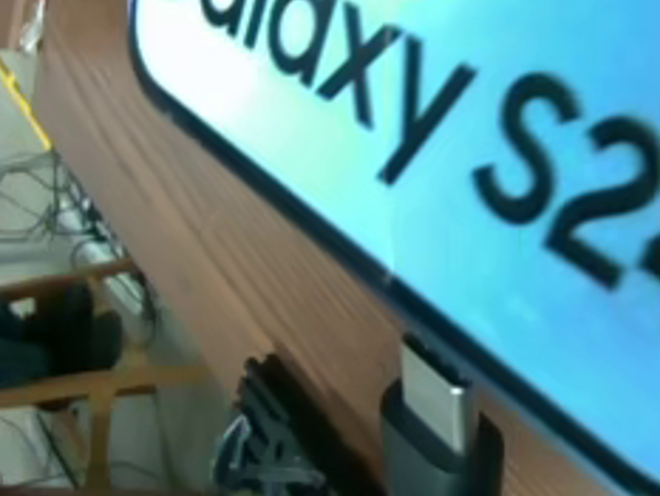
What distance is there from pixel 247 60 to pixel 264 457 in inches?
17.77

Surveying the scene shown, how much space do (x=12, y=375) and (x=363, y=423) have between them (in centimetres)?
178.0

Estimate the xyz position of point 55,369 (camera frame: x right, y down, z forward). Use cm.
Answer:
(-62.7, 28.7, 224.5)

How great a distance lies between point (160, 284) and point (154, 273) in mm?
11

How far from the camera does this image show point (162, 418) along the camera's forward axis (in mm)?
2343

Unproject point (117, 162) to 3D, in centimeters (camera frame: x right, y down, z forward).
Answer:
(-15.1, -6.1, 70.3)

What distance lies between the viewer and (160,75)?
8.6cm

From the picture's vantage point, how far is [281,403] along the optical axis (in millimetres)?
508

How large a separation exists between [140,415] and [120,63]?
1809 millimetres

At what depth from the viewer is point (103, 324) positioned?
2.349m

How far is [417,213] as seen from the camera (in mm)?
59

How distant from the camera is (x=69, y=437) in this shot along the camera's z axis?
2.314 m

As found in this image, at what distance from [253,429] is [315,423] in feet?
0.127

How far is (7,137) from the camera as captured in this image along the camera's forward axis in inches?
137.07

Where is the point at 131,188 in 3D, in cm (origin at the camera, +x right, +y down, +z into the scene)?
(-13.8, -4.2, 68.8)

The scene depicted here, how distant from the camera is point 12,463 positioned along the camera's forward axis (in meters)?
2.279

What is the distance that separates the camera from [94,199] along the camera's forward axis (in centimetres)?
74.0

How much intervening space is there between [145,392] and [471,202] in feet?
7.719
